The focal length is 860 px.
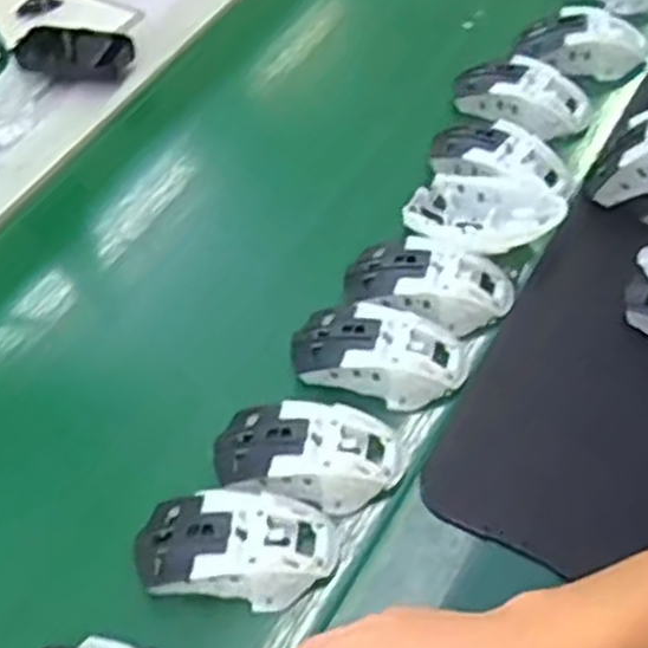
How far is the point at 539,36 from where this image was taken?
72.2 cm

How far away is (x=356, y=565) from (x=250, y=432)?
0.352 feet

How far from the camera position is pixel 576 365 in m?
0.56

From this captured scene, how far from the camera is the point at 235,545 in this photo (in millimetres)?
477

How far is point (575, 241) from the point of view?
0.60m

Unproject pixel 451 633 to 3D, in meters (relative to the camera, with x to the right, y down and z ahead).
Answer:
(0.057, 0.137, 0.373)

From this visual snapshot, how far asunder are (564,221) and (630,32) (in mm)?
250

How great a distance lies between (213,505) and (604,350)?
0.888 feet

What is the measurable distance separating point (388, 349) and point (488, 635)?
219 millimetres

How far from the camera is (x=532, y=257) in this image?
0.65 m

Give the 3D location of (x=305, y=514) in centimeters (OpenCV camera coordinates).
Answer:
(-1.0, 11.3, 50.2)

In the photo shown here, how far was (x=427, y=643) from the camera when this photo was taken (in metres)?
0.37

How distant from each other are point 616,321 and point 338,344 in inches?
7.28

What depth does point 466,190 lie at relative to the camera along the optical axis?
2.100 ft

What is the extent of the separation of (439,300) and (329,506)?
0.16 m

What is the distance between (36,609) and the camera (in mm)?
1050

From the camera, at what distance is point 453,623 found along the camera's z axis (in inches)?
14.87

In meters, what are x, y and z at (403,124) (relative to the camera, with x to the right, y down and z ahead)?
(0.155, -0.374, 1.631)
